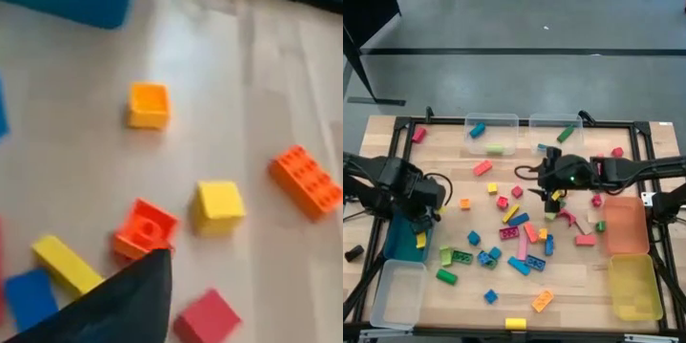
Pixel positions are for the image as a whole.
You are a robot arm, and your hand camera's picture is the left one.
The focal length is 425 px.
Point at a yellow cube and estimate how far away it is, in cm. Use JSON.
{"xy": [219, 202], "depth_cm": 31.3}
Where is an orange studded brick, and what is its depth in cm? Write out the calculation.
Position in the image: (305, 180)
Endpoints: (279, 154), (332, 211)
Span in pixels = sqrt((332 - 279)**2 + (211 - 154)**2) = 78 px
Actual span ~ 6.7 cm
Depth = focal length * actual span / span in pixels = 425 * 6.7 / 78 = 36.5 cm
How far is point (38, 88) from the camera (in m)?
0.35
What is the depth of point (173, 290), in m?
0.30
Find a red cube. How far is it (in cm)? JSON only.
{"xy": [205, 320], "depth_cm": 26.5}
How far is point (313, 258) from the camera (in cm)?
34.8
